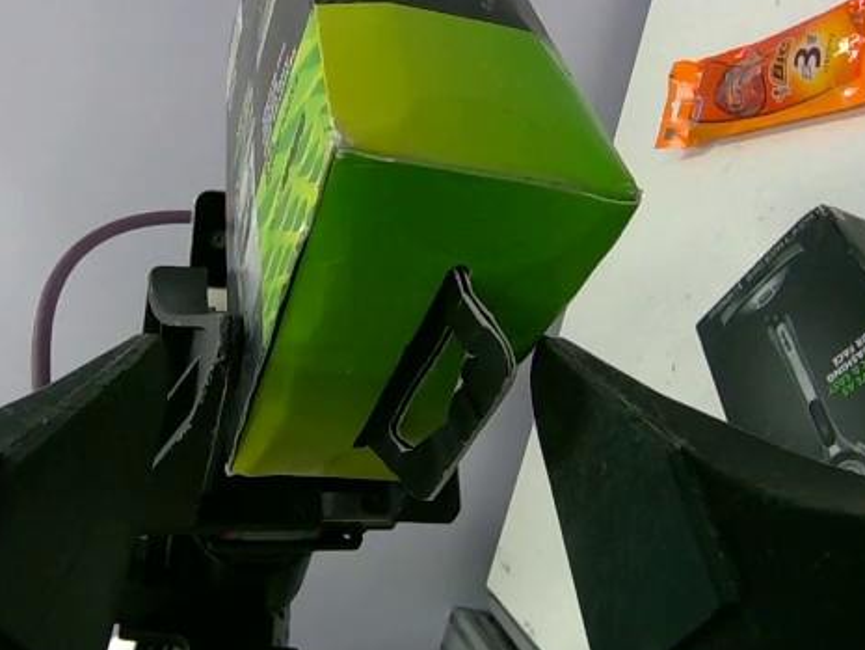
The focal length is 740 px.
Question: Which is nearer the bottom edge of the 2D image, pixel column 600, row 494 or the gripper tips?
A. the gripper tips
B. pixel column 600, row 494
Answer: B. pixel column 600, row 494

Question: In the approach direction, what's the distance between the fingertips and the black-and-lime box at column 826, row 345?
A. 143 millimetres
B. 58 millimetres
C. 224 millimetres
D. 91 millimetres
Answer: D. 91 millimetres

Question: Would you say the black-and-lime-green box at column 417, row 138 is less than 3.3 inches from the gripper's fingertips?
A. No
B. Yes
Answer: B. Yes

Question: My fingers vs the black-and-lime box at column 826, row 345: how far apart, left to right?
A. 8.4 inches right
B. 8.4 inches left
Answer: A. 8.4 inches right

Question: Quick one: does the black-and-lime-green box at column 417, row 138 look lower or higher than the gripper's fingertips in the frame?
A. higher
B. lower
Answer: A. higher

